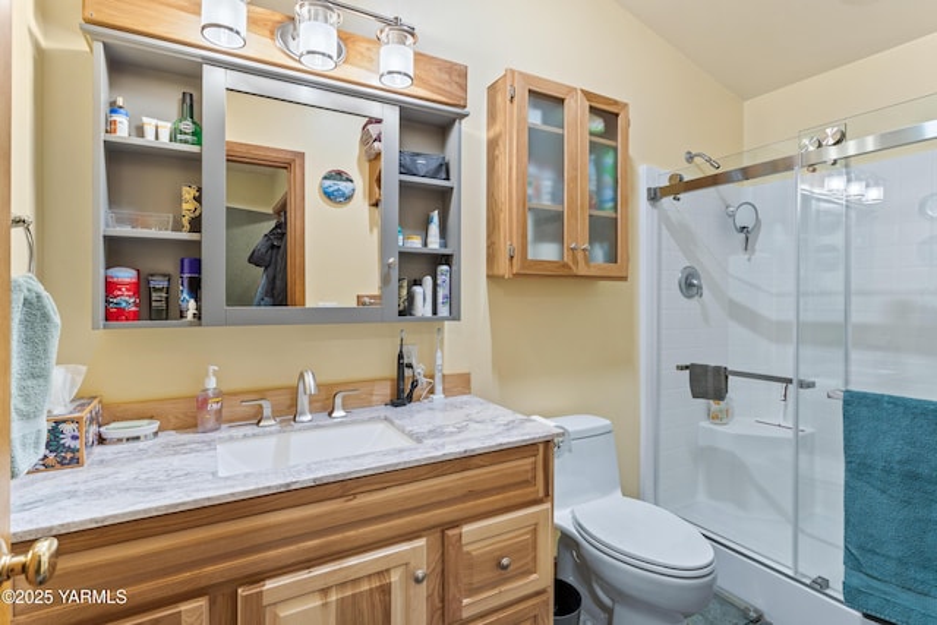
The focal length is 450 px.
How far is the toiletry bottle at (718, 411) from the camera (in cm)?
235.9
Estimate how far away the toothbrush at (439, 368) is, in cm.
169.5
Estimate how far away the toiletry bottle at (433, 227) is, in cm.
160.5
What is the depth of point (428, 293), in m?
1.59
